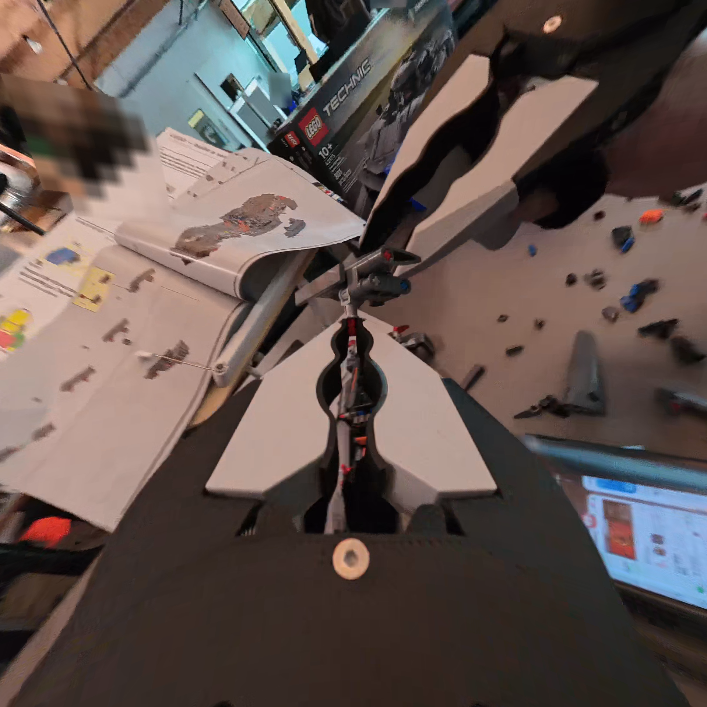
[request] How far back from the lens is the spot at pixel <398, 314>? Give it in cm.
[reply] Roughly 46.4 cm.
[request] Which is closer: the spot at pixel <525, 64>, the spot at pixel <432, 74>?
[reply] The spot at pixel <525, 64> is closer.
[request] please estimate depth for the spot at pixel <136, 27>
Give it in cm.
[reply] That's 478.9 cm.
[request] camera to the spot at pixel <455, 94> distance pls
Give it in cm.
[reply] Approximately 14.5 cm.
